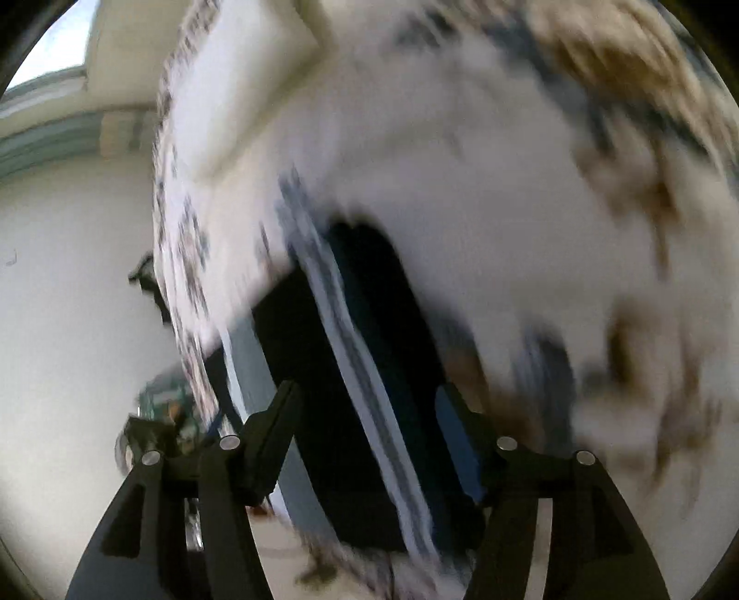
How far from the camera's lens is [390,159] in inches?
5.51

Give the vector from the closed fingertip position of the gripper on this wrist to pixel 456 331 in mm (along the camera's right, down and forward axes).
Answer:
(42, -26, 10)

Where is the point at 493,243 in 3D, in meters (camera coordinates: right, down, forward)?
(0.055, -0.030, 0.116)

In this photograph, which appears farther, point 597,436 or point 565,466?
point 597,436

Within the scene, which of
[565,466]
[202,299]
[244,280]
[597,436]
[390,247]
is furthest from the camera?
[202,299]

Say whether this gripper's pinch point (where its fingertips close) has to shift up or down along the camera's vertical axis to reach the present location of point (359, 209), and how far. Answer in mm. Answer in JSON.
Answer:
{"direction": "up", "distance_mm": 98}

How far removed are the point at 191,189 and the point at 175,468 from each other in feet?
1.483

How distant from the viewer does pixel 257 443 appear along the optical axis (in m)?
0.079

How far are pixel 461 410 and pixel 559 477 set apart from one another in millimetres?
46

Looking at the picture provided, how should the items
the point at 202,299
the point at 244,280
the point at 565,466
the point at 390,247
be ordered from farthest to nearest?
1. the point at 202,299
2. the point at 244,280
3. the point at 390,247
4. the point at 565,466

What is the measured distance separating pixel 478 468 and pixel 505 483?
1.1 centimetres

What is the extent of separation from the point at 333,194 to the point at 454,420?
0.152 m

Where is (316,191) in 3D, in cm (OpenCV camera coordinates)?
(-4.0, -8.4, 18.4)

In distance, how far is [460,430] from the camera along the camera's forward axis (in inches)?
3.50

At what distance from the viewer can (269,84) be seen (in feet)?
0.601

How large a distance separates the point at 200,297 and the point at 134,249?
172.9cm

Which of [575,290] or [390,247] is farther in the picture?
[390,247]

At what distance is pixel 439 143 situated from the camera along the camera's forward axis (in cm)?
11.8

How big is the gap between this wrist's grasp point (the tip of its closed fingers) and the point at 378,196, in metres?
0.104

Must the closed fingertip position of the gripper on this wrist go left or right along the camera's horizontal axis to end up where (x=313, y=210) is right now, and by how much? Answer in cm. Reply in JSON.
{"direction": "left", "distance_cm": 4.3}

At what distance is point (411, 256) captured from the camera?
147 mm

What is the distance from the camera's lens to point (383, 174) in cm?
14.5

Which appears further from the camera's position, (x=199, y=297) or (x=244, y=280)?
(x=199, y=297)

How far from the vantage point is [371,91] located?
0.135 metres

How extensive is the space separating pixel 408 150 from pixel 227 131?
9.19 inches

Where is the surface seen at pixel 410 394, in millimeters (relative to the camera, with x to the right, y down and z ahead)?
(23, 51, 164)

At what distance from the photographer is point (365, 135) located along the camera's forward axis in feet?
0.479
